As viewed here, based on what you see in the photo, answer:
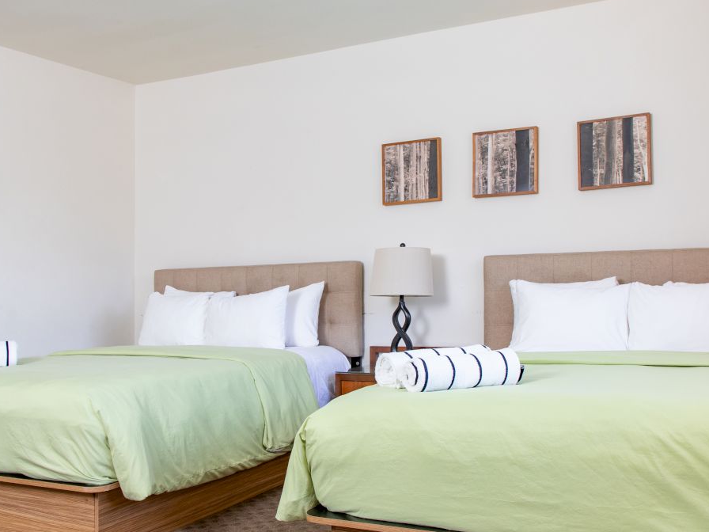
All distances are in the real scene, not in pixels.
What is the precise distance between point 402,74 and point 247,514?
8.94 ft

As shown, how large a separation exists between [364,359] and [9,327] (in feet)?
7.08

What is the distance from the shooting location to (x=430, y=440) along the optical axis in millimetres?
2101

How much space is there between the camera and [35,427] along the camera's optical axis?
2.79 metres

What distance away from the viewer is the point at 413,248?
4187mm

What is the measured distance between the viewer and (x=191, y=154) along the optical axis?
5397 mm

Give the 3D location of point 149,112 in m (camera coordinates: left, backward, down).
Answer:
(1.47, -5.59, -1.11)

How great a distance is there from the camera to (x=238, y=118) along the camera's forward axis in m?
5.21

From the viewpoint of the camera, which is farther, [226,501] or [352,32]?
[352,32]

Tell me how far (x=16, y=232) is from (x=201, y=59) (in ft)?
5.24

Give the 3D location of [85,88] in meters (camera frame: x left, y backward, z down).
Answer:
(1.82, -5.25, -1.20)

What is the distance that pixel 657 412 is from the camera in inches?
75.6

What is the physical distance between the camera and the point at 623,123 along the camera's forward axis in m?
4.05

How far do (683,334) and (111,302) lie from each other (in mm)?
3734

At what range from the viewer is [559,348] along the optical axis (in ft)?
11.7

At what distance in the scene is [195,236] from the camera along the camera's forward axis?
17.6 feet

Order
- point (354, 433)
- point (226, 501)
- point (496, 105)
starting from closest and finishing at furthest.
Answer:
1. point (354, 433)
2. point (226, 501)
3. point (496, 105)

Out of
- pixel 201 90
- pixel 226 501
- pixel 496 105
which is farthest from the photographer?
pixel 201 90

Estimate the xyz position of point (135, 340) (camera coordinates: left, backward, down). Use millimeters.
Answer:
(1577, -5537, 534)

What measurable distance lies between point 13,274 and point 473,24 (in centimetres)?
312

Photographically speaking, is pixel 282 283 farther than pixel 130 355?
Yes

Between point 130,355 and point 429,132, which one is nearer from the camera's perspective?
point 130,355

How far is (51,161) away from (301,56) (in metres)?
1.74
